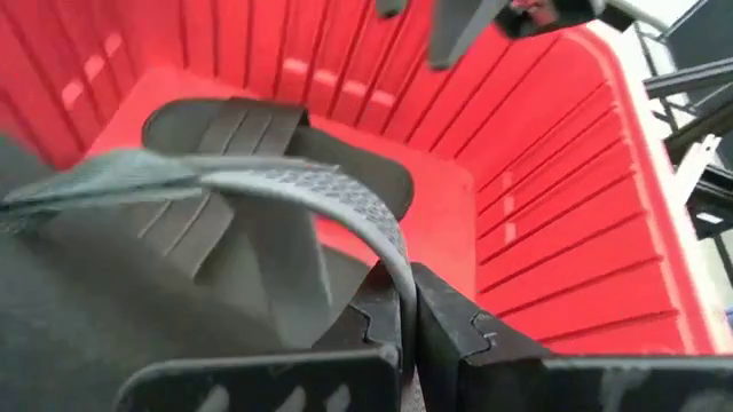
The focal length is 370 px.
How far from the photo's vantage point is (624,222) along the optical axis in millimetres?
243

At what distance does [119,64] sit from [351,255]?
26.7cm

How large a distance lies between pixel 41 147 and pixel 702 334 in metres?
0.427

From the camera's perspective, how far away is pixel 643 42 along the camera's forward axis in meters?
3.012

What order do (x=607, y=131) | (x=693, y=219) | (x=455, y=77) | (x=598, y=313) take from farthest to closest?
(x=693, y=219), (x=455, y=77), (x=607, y=131), (x=598, y=313)

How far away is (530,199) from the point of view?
342 mm

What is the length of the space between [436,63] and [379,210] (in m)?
0.102

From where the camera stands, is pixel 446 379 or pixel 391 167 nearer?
pixel 446 379

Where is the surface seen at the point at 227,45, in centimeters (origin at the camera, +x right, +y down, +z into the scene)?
(-13.6, -15.8, 35.3)

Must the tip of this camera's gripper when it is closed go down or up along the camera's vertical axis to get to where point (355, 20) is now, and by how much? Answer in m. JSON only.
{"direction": "up", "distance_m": 0.182}

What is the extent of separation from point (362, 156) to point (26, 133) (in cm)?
26.0

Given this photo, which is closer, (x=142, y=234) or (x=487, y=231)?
(x=142, y=234)

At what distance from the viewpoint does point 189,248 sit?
250 mm

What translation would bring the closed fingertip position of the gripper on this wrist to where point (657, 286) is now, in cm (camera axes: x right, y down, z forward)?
(15.5, 2.5, 10.0)

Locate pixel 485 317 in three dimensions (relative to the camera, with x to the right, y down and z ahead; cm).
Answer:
(2.2, 2.0, 7.0)

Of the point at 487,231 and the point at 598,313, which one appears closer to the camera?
the point at 598,313

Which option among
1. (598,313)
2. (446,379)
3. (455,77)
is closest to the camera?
(446,379)

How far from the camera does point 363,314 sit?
0.235 ft

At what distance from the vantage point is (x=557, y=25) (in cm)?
21.2

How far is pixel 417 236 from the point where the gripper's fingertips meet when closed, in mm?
282

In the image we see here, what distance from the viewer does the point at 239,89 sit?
15.57 inches

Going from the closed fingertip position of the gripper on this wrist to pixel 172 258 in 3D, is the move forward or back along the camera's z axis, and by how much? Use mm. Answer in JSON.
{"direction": "forward", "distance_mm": 135}

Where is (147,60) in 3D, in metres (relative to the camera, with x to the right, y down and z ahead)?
(-0.218, -0.147, 0.359)

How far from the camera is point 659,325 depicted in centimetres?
20.1

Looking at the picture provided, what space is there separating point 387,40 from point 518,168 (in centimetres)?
18.1

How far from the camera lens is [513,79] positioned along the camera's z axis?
34.1 cm

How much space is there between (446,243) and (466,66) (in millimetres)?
177
